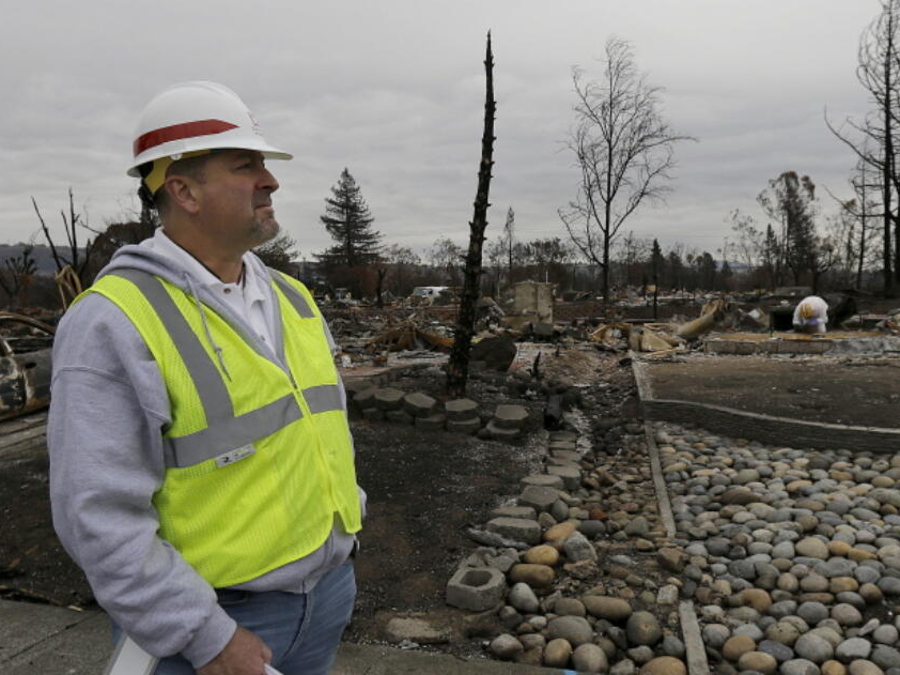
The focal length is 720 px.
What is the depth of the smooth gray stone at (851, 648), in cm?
319.1
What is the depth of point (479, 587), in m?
3.705
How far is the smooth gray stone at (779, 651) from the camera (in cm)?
325.0
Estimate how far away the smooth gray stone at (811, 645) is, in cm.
322.1
